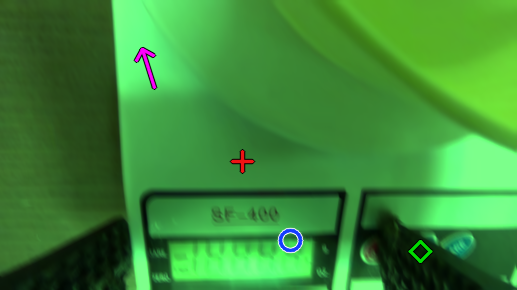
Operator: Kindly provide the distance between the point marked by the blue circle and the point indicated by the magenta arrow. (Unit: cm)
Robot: About 8 cm.
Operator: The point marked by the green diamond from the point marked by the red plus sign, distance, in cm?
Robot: Close to 6 cm.
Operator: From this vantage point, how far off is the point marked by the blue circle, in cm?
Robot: 9 cm from the camera.
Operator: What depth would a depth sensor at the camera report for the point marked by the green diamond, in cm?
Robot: About 8 cm.
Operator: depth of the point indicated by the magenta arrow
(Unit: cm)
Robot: Depth: 8 cm.
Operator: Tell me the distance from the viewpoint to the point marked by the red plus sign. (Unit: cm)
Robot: The camera is 8 cm from the point marked by the red plus sign.
